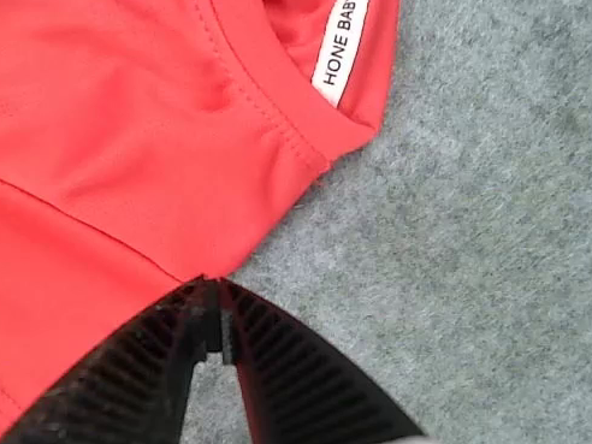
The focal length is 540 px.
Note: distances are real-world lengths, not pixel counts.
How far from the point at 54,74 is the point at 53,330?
0.086 metres

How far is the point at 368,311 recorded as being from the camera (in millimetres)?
209

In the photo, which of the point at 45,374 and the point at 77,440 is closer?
the point at 77,440

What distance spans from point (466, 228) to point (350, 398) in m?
0.128

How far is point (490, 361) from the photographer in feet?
0.745

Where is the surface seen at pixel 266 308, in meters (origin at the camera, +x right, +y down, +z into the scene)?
(-0.006, 0.019, 0.120)

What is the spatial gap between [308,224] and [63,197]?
8.3cm

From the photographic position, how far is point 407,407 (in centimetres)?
22.6

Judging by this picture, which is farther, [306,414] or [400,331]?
[400,331]

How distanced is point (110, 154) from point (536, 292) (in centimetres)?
16.7

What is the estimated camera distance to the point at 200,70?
16.7cm

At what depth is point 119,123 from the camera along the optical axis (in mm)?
167

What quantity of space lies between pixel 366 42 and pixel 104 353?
0.403 ft

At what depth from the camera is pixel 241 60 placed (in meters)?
0.166

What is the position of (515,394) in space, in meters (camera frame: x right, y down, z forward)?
(0.090, 0.071, 0.235)

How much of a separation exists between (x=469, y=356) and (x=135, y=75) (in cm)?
16.5

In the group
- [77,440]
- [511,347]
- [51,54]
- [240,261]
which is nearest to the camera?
[77,440]

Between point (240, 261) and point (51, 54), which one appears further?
point (240, 261)

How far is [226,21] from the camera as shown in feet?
0.532

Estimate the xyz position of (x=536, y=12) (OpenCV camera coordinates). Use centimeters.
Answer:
(7.9, -6.9, 18.7)

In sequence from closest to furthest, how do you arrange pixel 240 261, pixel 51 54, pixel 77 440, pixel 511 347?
pixel 77 440, pixel 51 54, pixel 240 261, pixel 511 347

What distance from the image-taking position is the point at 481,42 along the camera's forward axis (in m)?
0.186

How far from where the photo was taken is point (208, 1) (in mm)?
161
